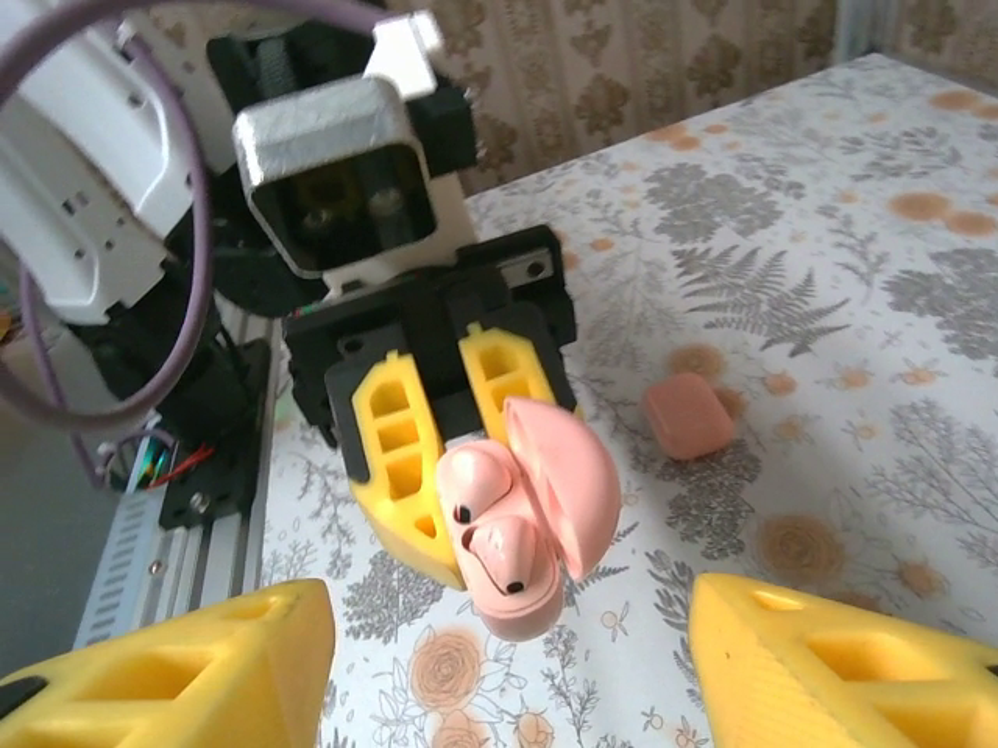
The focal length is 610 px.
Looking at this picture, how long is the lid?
0.038 m.
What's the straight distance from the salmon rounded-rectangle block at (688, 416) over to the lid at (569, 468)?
0.260 m.
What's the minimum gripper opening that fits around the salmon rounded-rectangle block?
0.044 m.
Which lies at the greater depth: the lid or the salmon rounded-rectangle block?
The salmon rounded-rectangle block.
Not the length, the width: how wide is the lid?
0.018 m.
